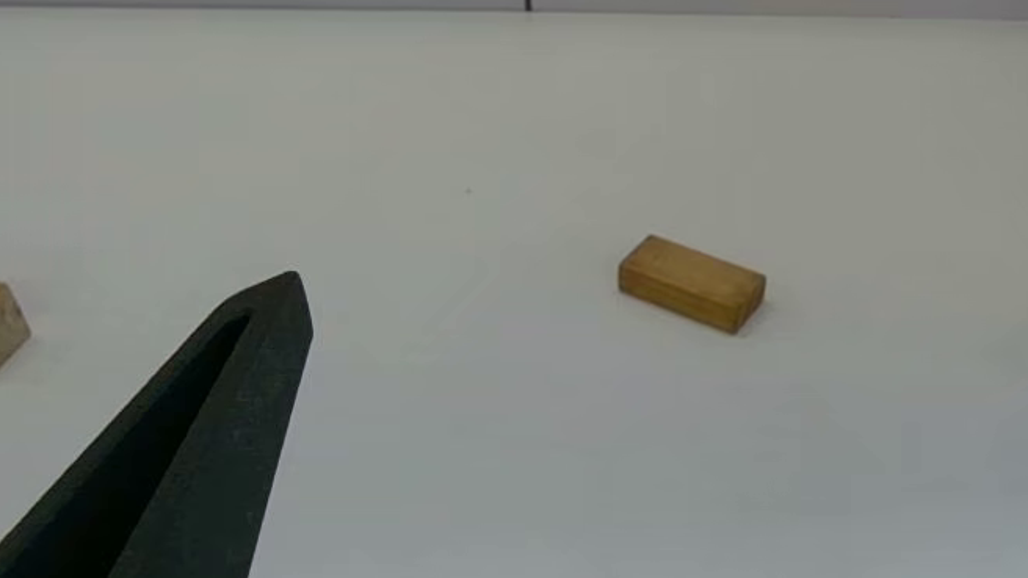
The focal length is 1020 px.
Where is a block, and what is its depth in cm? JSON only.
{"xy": [680, 279], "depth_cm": 43.2}
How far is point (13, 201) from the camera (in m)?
0.523
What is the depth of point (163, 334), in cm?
43.4
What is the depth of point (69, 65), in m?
0.656
